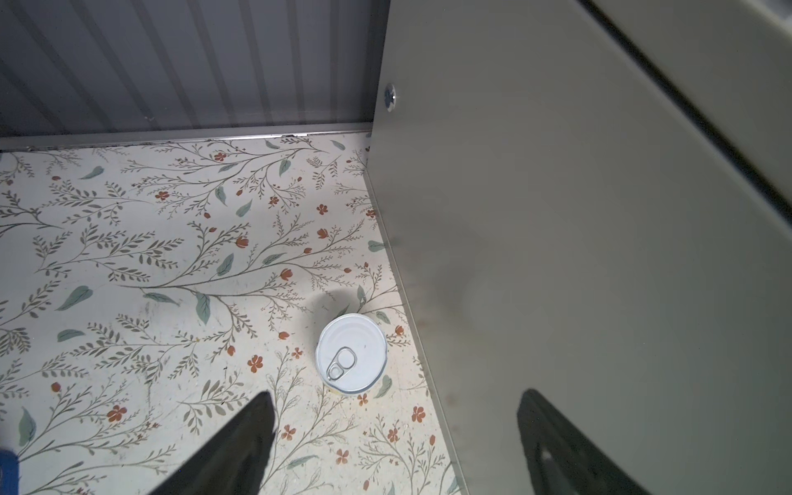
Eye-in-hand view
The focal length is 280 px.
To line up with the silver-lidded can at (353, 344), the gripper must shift left.
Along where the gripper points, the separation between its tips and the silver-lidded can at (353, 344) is 0.159 metres.
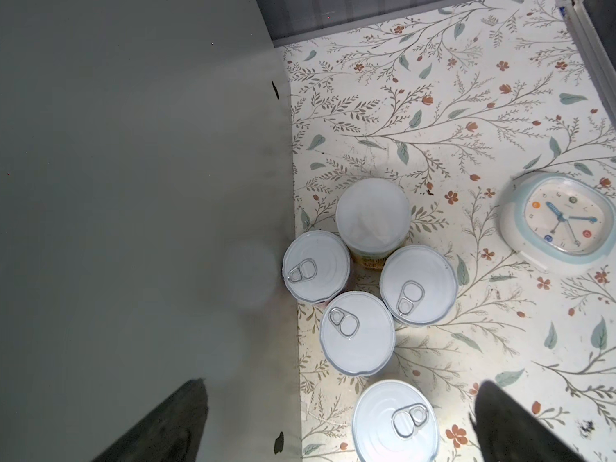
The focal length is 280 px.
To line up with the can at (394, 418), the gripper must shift right.
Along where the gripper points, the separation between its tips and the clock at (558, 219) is 0.212 metres.
